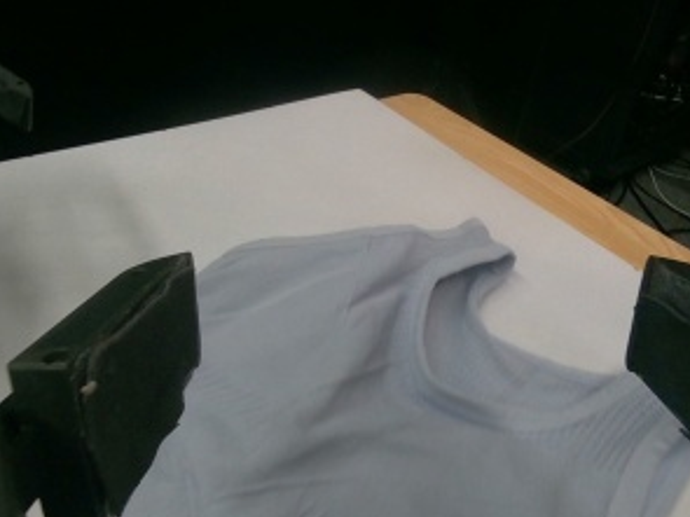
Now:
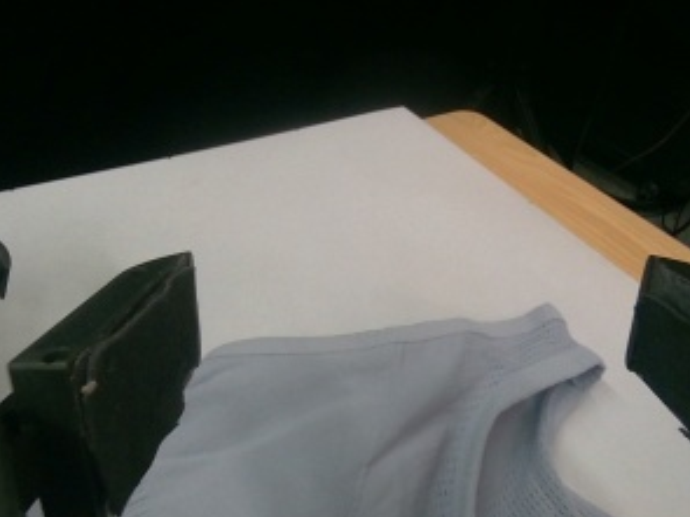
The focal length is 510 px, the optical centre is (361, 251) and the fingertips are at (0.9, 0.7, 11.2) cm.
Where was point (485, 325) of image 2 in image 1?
[428, 231]
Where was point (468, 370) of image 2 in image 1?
[416, 257]
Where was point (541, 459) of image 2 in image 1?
[471, 313]
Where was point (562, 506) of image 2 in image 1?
[486, 341]
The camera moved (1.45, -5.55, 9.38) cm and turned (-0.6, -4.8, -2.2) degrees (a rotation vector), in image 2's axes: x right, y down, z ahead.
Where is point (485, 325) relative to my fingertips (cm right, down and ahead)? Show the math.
Same point in image 1: (428, 231)
Lens distortion: small
Without the rotation = (428, 231) rotated by (0.6, 4.8, 2.2) degrees = (473, 229)
Disparity in y = 229 - 325 = -96 px
Pixels from centre = 229 - 251 = -22 px
Depth = (focal length * move down - pixels from centre * move ahead) / disparity = (510 * (-5.55) - (-22) * 9.38) / (-96) = (-2830.5 - (-206.36)) / (-96) = -2624.14 / (-96) = 27.3 cm
Right of the camera = (x - centre x) * depth / focal length = (485 - 361) * 27.3 / 510 = 6.6 cm
Down from the camera = (y - centre y) * depth / focal length = (325 - 251) * 27.3 / 510 = 4.0 cm
Offset = (right, down, depth) - fingertips = (6.6, 4.0, 27.3) - (0.9, 0.7, 11.2) = (5.7, 3.3, 16.1) cm
Between the fingers? no
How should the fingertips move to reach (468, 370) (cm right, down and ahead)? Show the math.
Same point in image 1: (416, 257)
Lens distortion: small
Without the rotation = (416, 257) rotated by (0.6, 4.8, 2.2) degrees = (460, 255)
Disparity in y = 255 - 370 = -115 px
Pixels from centre = 255 - 251 = 4 px
Depth = (focal length * move down - pixels from centre * move ahead) / disparity = (510 * (-5.55) - 4 * 9.38) / (-115) = (-2830.5 - 37.52) / (-115) = -2868.02 / (-115) = 24.9 cm
Right of the camera = (x - centre x) * depth / focal length = (468 - 361) * 24.9 / 510 = 5.2 cm
Down from the camera = (y - centre y) * depth / focal length = (370 - 251) * 24.9 / 510 = 5.8 cm
Offset = (right, down, depth) - fingertips = (5.2, 5.8, 24.9) - (0.9, 0.7, 11.2) = (4.3, 5.1, 13.7) cm
Between the fingers? no
